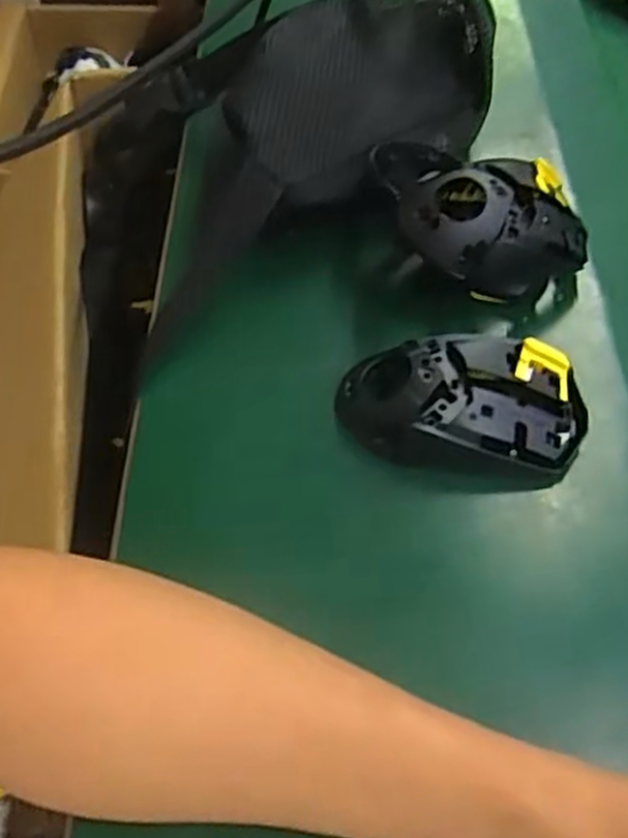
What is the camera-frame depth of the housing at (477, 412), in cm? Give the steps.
Opposite edges: (333, 398), (589, 420)
Actual size parallel to the image plane ≈ 12.6 cm
Size in the image = √((589 - 333)² + (420 - 398)²) = 257 px
Focal length ≈ 810 px
Depth = focal length · actual size / size in the image = 810 · 12.6 / 257 = 39.7 cm
